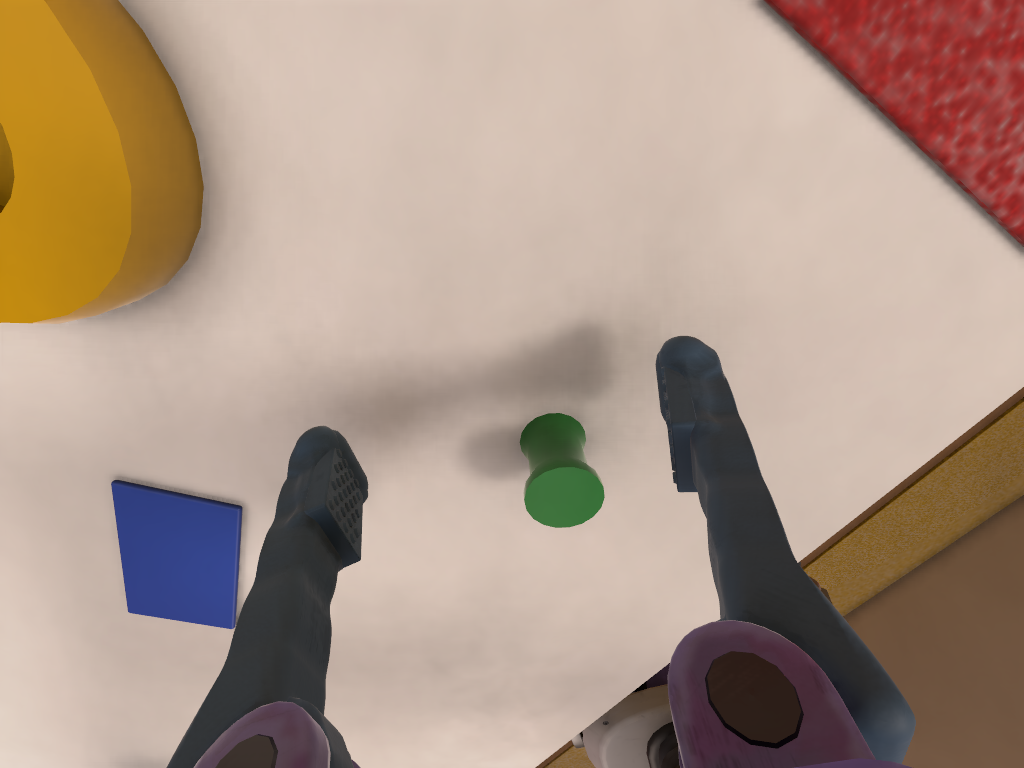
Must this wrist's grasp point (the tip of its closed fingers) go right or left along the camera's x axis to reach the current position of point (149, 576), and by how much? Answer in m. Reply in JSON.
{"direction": "left", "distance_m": 0.173}

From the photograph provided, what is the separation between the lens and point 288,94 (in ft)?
0.374

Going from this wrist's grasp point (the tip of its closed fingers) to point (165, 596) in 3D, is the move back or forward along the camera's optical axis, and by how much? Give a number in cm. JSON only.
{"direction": "forward", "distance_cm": 7.0}

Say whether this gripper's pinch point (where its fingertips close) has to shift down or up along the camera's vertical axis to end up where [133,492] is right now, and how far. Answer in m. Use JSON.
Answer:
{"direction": "down", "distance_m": 0.035}

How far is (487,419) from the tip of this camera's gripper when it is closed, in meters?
0.031

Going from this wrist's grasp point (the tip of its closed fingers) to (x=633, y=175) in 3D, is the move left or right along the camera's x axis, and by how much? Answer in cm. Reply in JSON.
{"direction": "right", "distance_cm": 4.1}

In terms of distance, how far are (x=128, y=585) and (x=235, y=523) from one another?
2.97 inches

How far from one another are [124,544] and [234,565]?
48 millimetres

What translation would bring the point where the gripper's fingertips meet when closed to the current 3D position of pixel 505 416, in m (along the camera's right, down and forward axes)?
(0.001, 0.002, 0.030)

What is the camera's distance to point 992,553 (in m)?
1.180

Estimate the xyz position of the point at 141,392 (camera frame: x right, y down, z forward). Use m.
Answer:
(-0.141, 0.003, 0.155)

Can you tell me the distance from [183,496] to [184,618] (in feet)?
0.288

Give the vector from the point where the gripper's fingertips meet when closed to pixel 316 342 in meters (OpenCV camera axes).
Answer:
(-0.068, -0.026, 0.013)

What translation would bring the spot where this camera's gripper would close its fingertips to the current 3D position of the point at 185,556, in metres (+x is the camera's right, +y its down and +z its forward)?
(-0.151, 0.070, 0.057)

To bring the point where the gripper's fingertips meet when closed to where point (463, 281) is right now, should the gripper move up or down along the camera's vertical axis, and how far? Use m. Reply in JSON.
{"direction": "up", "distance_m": 0.046}

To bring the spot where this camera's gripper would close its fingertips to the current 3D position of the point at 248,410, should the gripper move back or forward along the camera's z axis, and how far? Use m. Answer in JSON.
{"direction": "forward", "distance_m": 0.025}

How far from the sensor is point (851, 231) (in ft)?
0.445

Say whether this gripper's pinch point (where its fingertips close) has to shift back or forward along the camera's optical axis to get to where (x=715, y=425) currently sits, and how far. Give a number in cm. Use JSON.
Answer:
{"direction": "back", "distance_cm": 4.6}

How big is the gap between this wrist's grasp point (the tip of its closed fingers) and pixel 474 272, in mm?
50

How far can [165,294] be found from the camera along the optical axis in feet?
0.455
